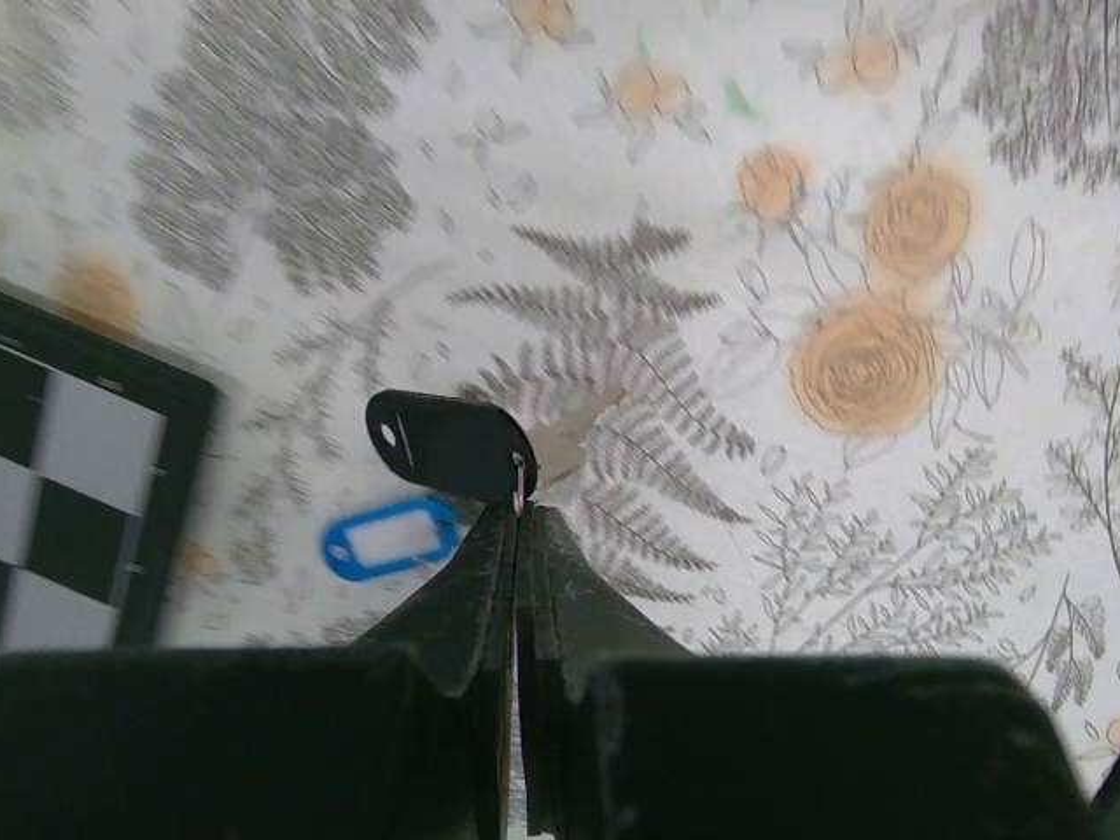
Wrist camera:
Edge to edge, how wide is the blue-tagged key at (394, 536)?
roughly 2.3 centimeters

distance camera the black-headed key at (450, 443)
Its depth is about 14.8 centimeters.

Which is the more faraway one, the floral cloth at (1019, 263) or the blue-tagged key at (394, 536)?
The farther one is the blue-tagged key.

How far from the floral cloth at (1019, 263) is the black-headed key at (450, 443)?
That's roughly 16.0 centimeters.

